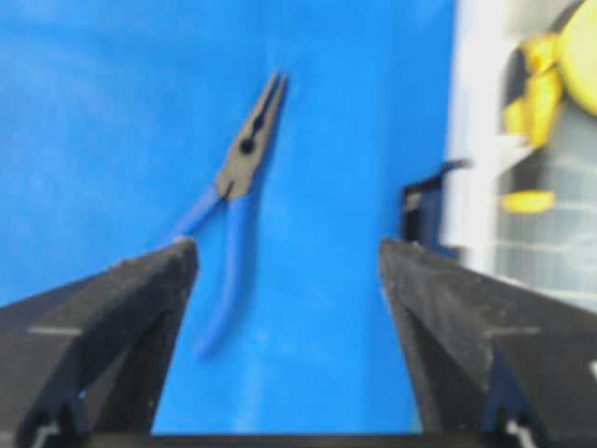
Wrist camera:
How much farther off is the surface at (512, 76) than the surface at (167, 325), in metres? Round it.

approx. 0.17 m

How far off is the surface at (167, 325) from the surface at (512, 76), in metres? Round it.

approx. 0.25 m

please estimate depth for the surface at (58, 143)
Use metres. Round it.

approx. 0.33 m

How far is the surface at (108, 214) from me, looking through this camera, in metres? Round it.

approx. 0.32 m

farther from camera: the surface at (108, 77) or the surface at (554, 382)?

the surface at (108, 77)

